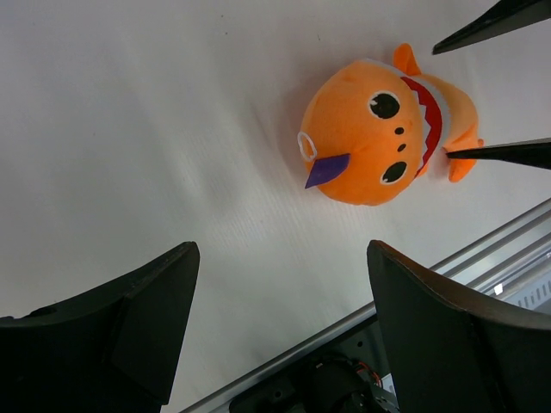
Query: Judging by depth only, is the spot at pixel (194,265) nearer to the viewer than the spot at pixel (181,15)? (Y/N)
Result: Y.
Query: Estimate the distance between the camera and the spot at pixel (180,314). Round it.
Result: About 5 inches.
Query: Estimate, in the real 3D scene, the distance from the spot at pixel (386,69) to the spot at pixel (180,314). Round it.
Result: About 9 inches.
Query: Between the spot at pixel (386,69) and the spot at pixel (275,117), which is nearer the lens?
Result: The spot at pixel (386,69).
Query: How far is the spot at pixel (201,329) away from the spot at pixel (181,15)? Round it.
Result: About 11 inches.
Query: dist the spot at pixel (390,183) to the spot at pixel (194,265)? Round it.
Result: About 7 inches.
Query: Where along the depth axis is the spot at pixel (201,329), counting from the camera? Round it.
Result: About 12 inches.
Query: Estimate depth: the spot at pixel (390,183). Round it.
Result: About 10 inches.
